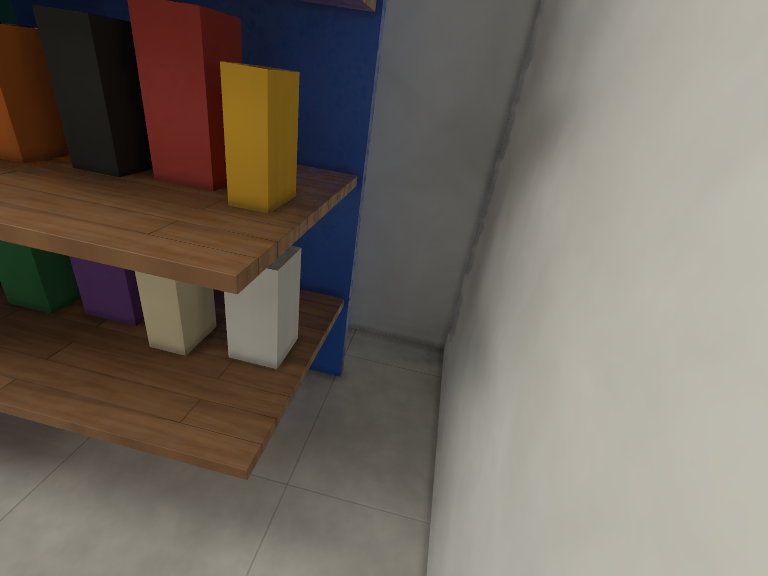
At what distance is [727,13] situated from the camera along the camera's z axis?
13.59 inches

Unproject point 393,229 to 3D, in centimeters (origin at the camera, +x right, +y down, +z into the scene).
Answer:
(5.0, -31.0, 200.9)

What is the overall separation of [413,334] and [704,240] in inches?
79.11

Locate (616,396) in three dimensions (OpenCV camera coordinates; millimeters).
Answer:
(238, 111, 388)

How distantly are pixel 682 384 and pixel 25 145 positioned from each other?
147.2cm

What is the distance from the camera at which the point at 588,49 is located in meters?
0.73

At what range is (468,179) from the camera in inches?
71.75

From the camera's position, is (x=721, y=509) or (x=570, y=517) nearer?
(x=721, y=509)

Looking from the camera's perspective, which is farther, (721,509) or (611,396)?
(611,396)

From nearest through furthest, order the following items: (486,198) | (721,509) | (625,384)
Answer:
(721,509)
(625,384)
(486,198)

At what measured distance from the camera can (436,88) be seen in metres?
1.67

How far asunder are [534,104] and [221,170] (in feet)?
3.10

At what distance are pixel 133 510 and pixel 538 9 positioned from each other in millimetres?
2346

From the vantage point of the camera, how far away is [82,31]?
87.8 cm

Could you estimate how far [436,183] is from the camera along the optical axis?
1859 millimetres

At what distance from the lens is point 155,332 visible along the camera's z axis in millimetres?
1230

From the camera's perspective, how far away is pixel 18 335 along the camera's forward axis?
1226mm

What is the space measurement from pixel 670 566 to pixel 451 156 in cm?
172.6

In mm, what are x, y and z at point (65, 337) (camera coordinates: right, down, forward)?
(-1048, 163, 1249)

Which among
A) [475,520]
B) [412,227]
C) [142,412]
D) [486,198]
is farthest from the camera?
[412,227]

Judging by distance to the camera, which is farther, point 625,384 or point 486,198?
point 486,198

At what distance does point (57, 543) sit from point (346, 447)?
0.96 m

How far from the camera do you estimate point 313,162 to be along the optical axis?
4.845 feet
